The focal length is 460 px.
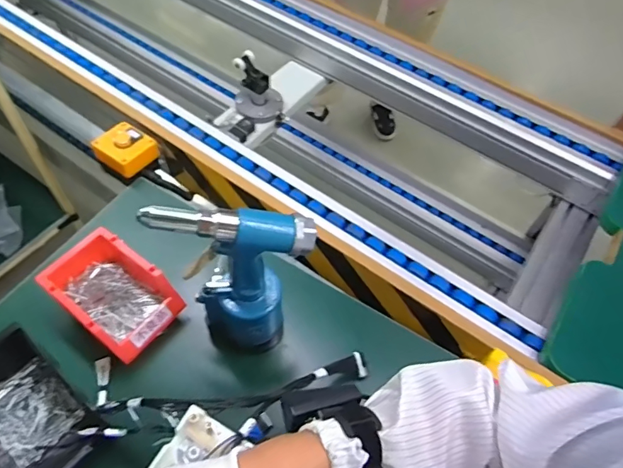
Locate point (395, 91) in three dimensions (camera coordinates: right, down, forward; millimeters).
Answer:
(191, -325, 1055)

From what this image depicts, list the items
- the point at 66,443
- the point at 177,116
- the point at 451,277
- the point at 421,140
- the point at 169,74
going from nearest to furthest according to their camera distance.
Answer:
the point at 66,443, the point at 451,277, the point at 177,116, the point at 169,74, the point at 421,140

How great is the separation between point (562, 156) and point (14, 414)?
39.35 inches

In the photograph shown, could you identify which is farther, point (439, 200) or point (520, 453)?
point (439, 200)

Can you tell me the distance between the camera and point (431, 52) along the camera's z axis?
1070 millimetres

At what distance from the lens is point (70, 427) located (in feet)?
1.869

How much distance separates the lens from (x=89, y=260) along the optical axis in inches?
26.09

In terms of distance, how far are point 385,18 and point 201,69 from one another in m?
0.779

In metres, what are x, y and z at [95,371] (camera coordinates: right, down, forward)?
(-0.289, 0.183, 0.620)

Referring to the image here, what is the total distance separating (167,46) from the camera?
5.499 ft

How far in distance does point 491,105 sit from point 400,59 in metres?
0.231

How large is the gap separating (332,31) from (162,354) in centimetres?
84.2

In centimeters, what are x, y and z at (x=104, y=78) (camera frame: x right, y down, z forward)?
(-42.1, -31.6, 94.1)

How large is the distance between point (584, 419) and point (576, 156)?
72.1 cm

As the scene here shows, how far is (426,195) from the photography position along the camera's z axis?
1.357 metres

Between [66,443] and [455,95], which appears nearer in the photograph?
[66,443]

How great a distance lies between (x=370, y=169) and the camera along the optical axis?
1.415m

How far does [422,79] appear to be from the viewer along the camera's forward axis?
102.7 cm

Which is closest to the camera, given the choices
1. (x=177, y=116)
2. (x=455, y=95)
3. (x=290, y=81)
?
(x=177, y=116)

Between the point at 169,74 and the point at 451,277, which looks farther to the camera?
the point at 169,74

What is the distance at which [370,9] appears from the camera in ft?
6.099

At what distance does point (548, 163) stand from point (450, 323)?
48.1cm

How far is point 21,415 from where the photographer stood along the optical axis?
57.3 cm
